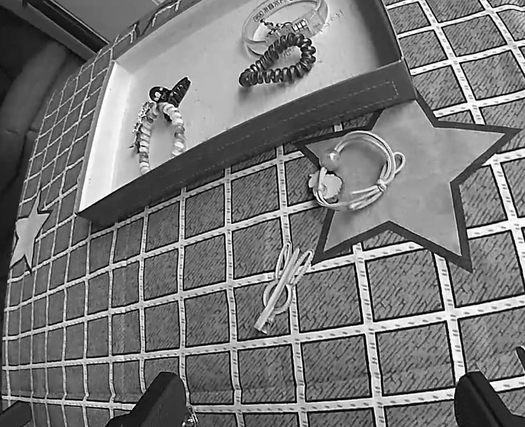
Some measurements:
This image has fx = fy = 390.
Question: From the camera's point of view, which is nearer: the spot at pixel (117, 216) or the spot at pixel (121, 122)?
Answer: the spot at pixel (117, 216)

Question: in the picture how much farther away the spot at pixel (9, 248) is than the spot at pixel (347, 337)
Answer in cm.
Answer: roughly 136.2 centimetres

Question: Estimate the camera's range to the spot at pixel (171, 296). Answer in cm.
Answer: roughly 26.7 centimetres

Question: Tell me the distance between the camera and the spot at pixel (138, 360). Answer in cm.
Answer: roughly 26.6 centimetres

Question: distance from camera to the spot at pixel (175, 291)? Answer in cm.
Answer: roughly 26.7 centimetres

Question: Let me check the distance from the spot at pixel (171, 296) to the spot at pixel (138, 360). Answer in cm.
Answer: roughly 5.7 centimetres

